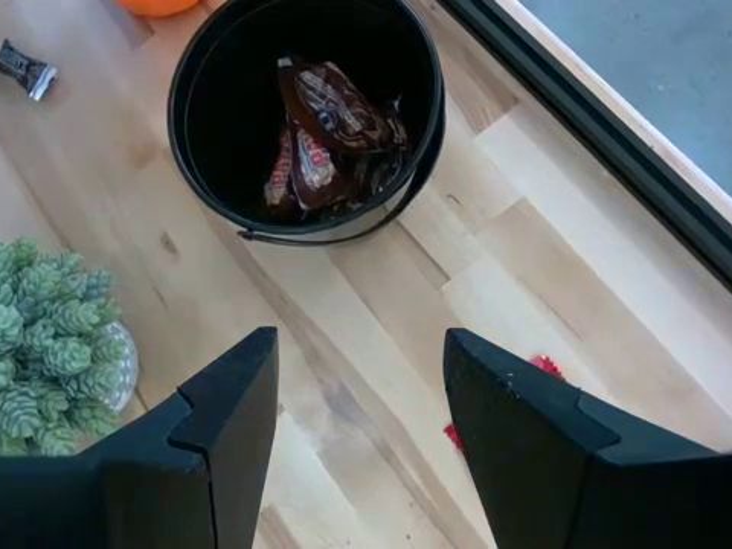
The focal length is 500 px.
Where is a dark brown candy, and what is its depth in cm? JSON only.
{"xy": [331, 109], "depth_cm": 30.7}
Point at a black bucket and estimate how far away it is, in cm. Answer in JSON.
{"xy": [365, 35], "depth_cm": 29.5}
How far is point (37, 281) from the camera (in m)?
0.277
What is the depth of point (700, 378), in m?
0.297
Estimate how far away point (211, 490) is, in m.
0.062
